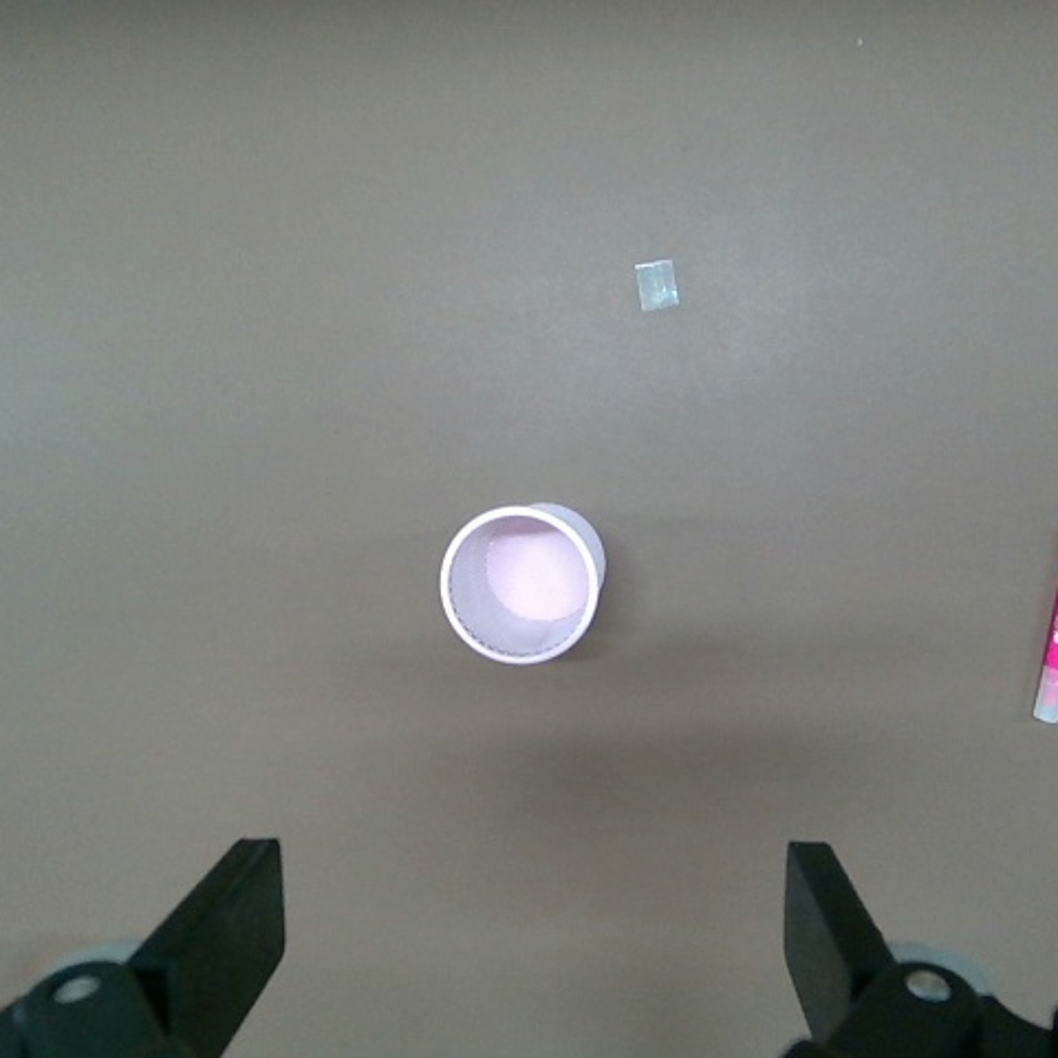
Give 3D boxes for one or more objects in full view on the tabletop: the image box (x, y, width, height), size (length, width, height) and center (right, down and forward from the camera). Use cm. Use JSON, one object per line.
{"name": "white cup", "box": [441, 503, 165, 163], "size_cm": [9.4, 8.6, 8.7], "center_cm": [0.3, 3.0, 53.1]}

